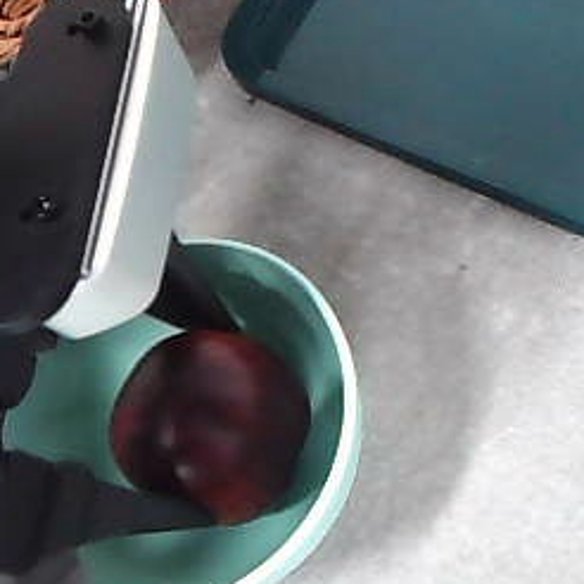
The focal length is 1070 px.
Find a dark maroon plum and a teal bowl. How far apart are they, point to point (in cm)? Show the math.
Dark maroon plum: at (210, 414), depth: about 31.8 cm
Teal bowl: at (157, 578), depth: about 32.1 cm
Gap across the image: about 5.2 cm
Depth gap = 32.1 - 31.8 = 0.3 cm
Straight-line distance = sqrt(gap across the image^2 + depth gap^2) = sqrt(5.2^2 + 0.3^2) = 5.2 cm
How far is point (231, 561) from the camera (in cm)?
33.3
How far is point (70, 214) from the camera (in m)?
0.21
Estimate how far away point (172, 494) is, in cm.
32.2
